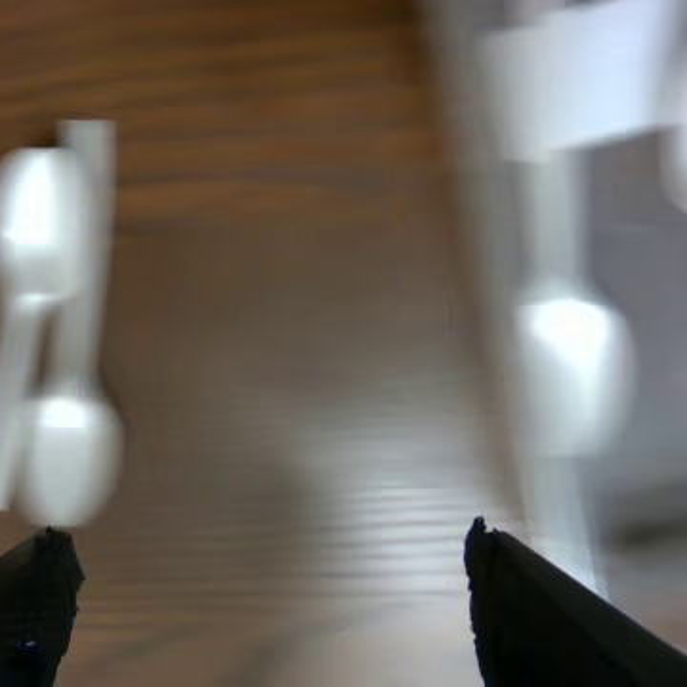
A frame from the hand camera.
| the white spoon seen at 71,468 L/R | left |
| the white spoon seen at 71,468 range from camera (cm) | 26.8 |
